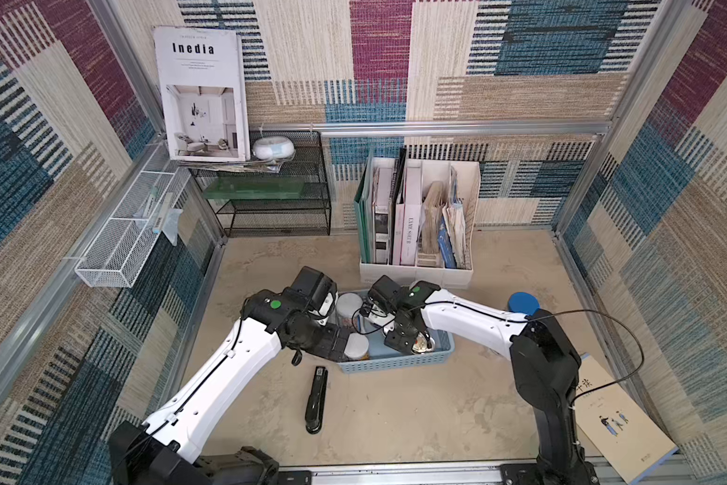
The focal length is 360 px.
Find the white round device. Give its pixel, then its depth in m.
(270, 148), 0.876 m
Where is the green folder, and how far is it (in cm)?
(363, 201), 86.7 cm
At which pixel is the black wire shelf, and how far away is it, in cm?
(282, 188), 104.8 cm
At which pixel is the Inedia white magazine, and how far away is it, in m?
(202, 71), 0.774 m
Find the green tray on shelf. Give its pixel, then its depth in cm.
(269, 188), 104.1 cm
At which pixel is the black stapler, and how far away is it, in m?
(315, 409), 0.819 m
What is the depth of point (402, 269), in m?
1.045
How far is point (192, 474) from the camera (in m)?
0.404
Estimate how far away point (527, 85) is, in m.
0.896
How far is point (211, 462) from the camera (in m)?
0.522
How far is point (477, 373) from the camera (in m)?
0.910
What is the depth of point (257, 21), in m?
0.771
